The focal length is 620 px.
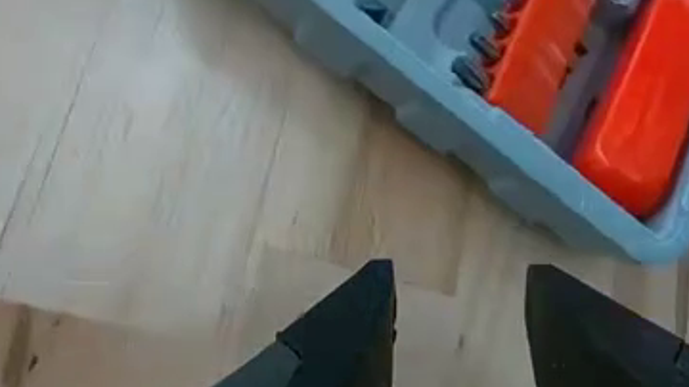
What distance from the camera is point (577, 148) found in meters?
0.136

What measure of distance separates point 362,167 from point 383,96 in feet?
0.053

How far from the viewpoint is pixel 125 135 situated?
12.0 centimetres

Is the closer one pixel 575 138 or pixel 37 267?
pixel 37 267

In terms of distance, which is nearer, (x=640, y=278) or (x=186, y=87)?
(x=186, y=87)

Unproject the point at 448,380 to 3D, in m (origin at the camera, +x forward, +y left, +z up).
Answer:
(0.132, -0.023, -0.040)

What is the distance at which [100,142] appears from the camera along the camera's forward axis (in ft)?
0.390

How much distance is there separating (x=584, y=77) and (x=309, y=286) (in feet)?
0.266

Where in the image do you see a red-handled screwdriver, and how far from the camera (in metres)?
(655,56), 0.141 metres

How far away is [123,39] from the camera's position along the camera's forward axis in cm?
12.4

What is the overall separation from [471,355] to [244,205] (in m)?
0.059

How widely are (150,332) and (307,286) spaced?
0.030 meters

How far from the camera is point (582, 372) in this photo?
7.7 cm

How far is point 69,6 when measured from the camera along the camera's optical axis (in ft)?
0.398

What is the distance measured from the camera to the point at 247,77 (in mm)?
131

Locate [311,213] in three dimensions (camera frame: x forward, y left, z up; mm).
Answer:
(130, 7, -4)

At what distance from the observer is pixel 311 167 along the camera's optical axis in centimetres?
13.2
